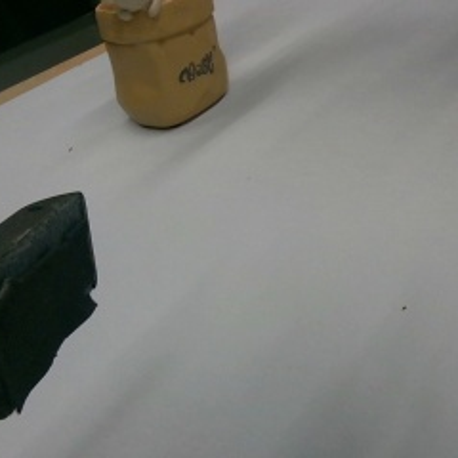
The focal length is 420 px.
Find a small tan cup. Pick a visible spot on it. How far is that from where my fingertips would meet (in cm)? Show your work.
Where the fingertips would meet: pixel (290, 236), depth ≈ 11.2 cm
Small tan cup: pixel (168, 60), depth ≈ 26.5 cm
Forward = object depth − fingertip depth = 26.5 − 11.2 = 15.3 cm
Right of the fingertips ≈ -6.4 cm
Down from the fingertips ≈ -11.1 cm
Total distance = √(forward² + right² + down²) = √(15.3² + (-6.4)² + (-11.1)²) = 20.0 cm
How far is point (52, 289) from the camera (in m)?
0.078
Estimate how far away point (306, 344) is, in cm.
15.6
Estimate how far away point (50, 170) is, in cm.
28.1
